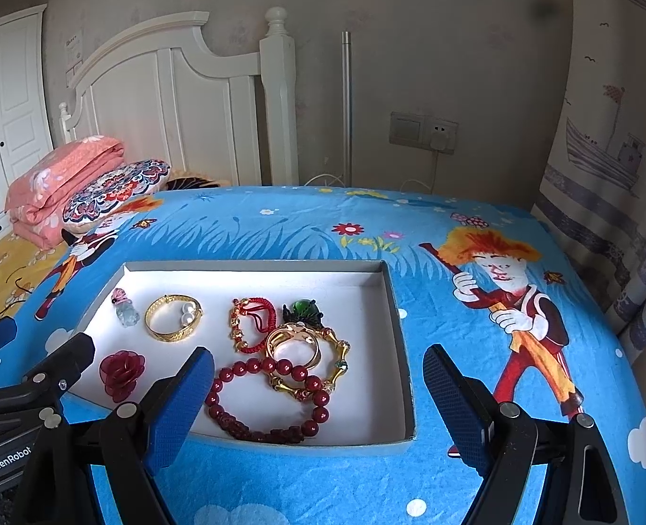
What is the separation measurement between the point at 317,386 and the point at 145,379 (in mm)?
146

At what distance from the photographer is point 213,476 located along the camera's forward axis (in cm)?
14.3

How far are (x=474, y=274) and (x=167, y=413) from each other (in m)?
0.325

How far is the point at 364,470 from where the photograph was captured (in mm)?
151

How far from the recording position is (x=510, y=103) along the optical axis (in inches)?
21.22

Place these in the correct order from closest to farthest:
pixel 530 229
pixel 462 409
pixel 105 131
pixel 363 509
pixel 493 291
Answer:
pixel 462 409, pixel 363 509, pixel 493 291, pixel 530 229, pixel 105 131

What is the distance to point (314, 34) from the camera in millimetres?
608

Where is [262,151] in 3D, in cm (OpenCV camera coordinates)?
(-18.3, -34.0, 83.4)

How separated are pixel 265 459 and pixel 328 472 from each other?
0.138 feet

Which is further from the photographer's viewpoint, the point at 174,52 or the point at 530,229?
the point at 174,52

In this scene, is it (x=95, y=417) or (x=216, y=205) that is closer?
(x=95, y=417)

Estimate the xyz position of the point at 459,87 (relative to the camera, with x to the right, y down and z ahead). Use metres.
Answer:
(0.337, -0.437, 0.572)

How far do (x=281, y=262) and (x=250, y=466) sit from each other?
0.596 ft

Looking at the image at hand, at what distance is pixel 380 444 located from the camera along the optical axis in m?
0.136

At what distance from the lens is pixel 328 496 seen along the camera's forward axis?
13.7 centimetres

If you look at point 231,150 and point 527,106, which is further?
point 231,150

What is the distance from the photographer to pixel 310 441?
166 millimetres

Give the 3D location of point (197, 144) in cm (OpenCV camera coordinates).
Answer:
(-42.4, -40.5, 87.8)

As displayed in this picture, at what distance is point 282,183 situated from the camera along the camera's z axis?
2.748ft

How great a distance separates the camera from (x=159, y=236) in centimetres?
38.7

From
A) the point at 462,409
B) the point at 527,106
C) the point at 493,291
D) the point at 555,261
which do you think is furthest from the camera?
the point at 527,106

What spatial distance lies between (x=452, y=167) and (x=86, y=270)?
2.711 feet

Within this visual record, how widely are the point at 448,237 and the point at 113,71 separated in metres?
1.359
